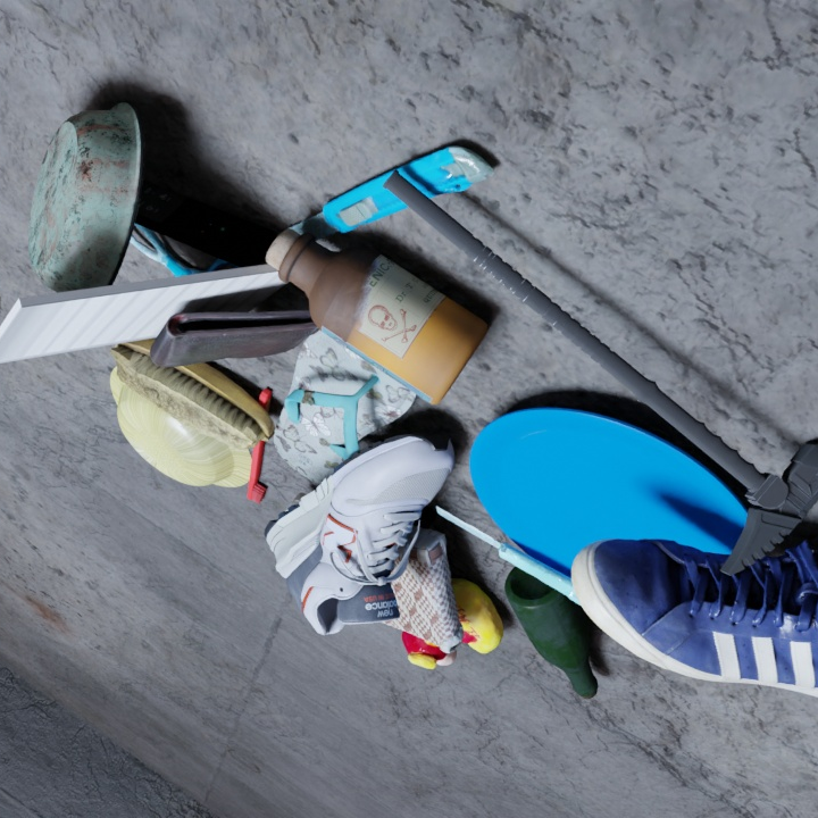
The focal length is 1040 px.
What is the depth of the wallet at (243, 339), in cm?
80.5
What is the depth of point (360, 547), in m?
0.84
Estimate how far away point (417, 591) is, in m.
0.97
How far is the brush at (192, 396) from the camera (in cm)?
98.4
